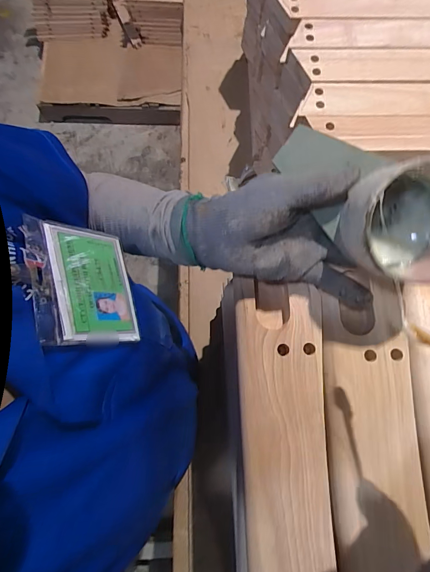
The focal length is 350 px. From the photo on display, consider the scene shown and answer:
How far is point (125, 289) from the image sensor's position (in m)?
0.29

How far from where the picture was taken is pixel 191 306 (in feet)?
2.00

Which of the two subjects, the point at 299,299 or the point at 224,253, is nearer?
the point at 224,253

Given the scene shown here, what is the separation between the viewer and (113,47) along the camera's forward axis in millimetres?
1601

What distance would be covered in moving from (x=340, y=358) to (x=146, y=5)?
1.71 meters

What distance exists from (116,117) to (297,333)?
1.59 metres

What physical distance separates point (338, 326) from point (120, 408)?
0.19 m

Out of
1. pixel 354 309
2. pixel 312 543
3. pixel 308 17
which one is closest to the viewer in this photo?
pixel 312 543

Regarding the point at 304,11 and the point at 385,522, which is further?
the point at 304,11

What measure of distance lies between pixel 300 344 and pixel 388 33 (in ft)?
1.28

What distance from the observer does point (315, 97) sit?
0.39m

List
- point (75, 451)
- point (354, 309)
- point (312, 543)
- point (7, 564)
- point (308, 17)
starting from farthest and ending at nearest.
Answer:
point (308, 17)
point (354, 309)
point (312, 543)
point (75, 451)
point (7, 564)

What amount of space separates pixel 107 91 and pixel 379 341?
184.4 centimetres

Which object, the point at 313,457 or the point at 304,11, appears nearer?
the point at 313,457

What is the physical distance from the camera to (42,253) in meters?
0.25

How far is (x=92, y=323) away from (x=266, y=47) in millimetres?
457

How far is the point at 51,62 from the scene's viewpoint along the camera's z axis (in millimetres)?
1642

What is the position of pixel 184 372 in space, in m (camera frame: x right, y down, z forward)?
(-0.036, 0.101, 0.403)

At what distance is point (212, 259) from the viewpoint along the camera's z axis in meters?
0.28

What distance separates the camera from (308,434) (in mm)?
276

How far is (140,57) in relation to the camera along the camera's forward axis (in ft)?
5.29

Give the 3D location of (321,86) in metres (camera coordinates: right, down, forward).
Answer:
(0.121, -0.226, 0.391)

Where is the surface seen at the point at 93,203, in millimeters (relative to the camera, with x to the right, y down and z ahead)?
(-125, -85, 355)
